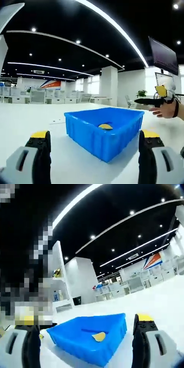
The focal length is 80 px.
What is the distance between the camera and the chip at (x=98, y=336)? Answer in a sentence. The chip at (x=98, y=336) sits about 21cm away.
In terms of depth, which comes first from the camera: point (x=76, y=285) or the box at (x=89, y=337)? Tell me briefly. The box at (x=89, y=337).
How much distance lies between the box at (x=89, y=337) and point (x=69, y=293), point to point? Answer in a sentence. They're about 109cm apart.
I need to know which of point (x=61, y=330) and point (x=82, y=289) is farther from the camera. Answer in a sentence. I'd go with point (x=82, y=289).
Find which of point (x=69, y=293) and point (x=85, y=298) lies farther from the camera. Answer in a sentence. Point (x=85, y=298) is further away.
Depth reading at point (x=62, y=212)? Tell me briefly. 122cm.
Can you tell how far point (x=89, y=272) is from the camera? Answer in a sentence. Point (x=89, y=272) sits about 358cm away.
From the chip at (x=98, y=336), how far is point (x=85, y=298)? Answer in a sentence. My estimate is 260cm.
